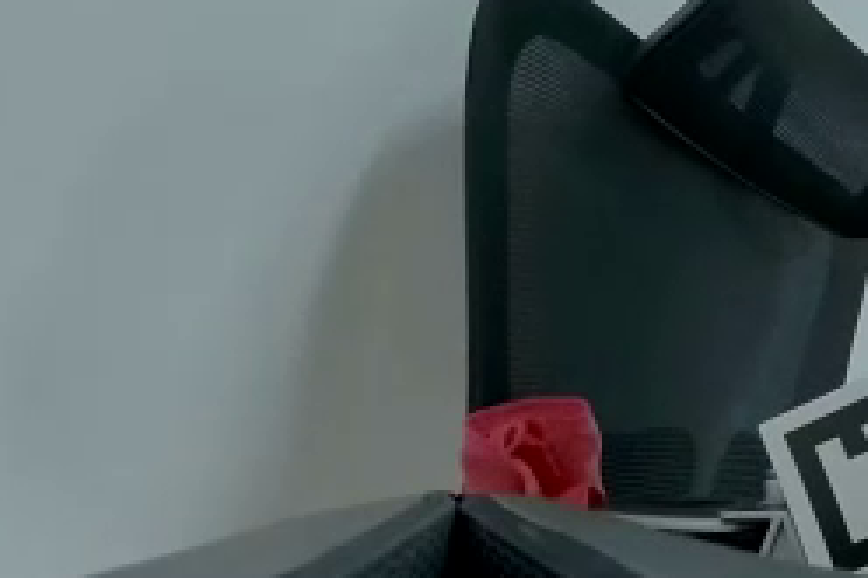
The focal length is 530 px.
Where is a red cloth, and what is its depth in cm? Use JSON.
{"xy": [537, 450], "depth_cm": 24.5}
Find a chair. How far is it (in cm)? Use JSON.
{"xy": [680, 253], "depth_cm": 37.8}
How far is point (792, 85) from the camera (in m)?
0.365
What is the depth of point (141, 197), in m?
0.330
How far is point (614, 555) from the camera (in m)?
0.079
